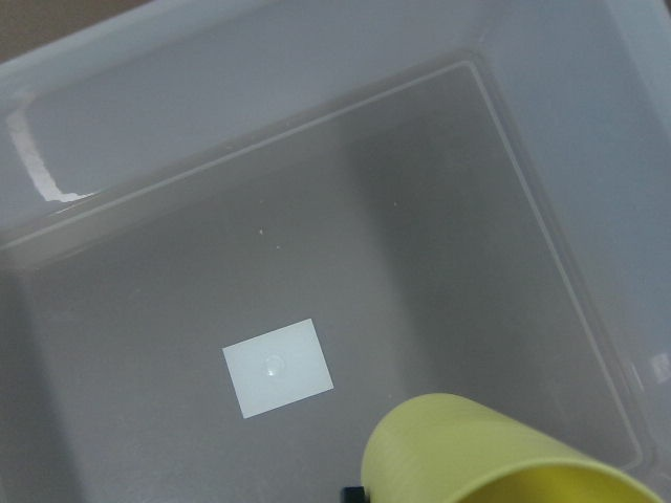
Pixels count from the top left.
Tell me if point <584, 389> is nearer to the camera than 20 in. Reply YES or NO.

YES.

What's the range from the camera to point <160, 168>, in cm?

23.6 cm.

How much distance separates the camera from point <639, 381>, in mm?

223 mm.

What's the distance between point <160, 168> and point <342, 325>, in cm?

11.6 cm.

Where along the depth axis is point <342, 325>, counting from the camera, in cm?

23.0 cm.

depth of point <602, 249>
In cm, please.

21.3 cm.

